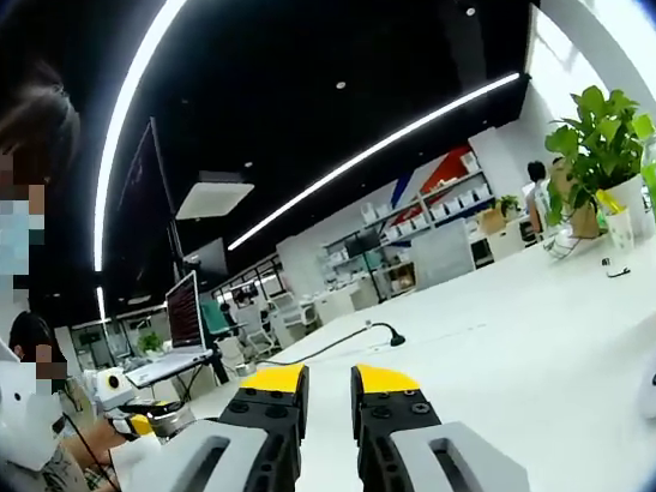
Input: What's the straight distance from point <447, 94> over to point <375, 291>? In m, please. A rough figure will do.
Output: 3.5
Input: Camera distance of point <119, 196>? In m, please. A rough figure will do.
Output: 2.4
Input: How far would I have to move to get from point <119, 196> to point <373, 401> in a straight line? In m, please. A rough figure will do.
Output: 3.7
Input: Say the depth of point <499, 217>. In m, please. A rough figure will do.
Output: 2.2
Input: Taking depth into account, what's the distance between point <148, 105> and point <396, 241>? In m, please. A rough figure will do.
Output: 4.9
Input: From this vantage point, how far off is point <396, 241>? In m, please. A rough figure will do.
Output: 5.2
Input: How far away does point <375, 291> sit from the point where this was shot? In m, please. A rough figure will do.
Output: 4.1
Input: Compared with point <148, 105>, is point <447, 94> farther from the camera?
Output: Yes.
